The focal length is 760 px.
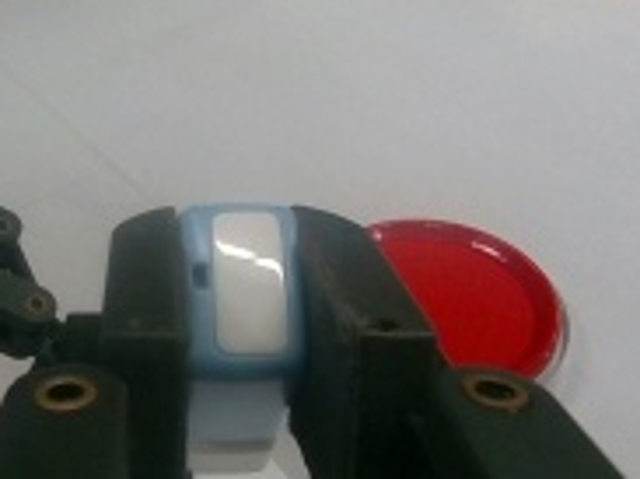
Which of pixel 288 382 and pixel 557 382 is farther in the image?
pixel 557 382

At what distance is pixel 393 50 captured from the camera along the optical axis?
0.40 metres

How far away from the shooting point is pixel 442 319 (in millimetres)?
243

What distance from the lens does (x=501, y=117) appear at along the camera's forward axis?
0.35 meters

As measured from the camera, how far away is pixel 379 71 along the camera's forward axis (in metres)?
0.38

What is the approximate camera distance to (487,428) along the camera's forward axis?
7.0 centimetres

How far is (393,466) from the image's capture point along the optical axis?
7.9 cm

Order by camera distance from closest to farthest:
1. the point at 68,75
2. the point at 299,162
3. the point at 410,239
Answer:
1. the point at 410,239
2. the point at 299,162
3. the point at 68,75

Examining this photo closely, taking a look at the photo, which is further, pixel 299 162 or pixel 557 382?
pixel 299 162

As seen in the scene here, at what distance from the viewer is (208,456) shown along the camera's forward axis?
0.341 feet

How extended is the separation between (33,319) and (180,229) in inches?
3.36

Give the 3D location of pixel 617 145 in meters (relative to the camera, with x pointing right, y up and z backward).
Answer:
(0.116, 0.038, -0.333)

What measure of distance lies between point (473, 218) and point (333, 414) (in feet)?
0.74

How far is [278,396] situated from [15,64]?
364 mm

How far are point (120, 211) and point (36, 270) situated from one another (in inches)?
1.73

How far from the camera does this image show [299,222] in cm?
9.8

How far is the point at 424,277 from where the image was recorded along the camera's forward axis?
10.04 inches

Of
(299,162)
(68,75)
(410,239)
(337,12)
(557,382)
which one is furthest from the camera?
(337,12)

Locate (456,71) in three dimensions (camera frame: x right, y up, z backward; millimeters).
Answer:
(62, 80, -379)

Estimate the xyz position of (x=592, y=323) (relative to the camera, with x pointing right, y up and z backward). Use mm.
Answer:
(83, -26, -260)

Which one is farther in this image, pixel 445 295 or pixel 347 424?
pixel 445 295

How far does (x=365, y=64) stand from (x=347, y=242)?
0.31 meters
